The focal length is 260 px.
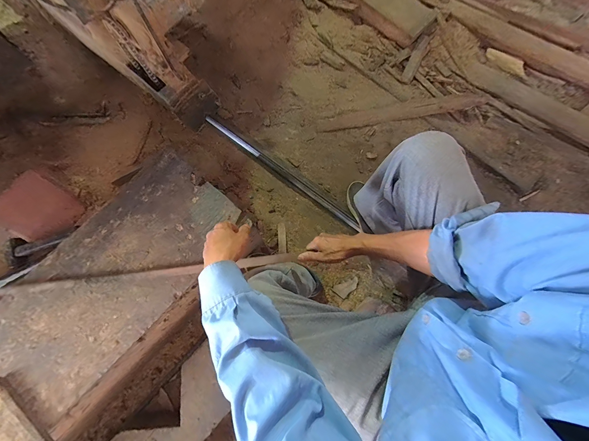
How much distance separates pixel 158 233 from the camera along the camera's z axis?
2.138ft

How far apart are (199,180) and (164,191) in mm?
92

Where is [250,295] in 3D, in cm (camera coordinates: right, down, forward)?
(-6.3, 10.7, 37.4)

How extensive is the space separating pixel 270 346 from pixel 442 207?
0.344m

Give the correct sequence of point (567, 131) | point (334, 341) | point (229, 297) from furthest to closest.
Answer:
1. point (567, 131)
2. point (334, 341)
3. point (229, 297)

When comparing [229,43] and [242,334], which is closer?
[242,334]

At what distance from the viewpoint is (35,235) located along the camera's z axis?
36.11 inches

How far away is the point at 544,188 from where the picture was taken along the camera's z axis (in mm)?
860

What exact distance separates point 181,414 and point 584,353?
853mm

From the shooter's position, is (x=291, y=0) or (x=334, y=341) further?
(x=291, y=0)

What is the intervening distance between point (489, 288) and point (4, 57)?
1.751 m

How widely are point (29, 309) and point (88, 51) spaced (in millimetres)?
1098

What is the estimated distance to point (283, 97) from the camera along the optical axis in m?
1.062

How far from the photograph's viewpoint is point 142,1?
748 mm

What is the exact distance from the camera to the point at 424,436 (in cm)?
22.8

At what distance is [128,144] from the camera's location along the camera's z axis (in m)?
1.035

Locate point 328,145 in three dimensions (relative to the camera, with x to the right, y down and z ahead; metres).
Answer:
(0.132, -0.290, 1.010)

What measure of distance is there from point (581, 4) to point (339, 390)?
141.0 centimetres

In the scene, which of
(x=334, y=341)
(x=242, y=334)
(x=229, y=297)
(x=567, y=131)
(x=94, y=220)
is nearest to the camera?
(x=242, y=334)

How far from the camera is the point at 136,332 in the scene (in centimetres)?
60.1

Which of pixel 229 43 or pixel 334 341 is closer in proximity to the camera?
pixel 334 341

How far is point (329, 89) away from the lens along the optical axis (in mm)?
1048

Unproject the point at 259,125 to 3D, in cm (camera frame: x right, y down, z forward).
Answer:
(-13.9, -37.8, 104.1)
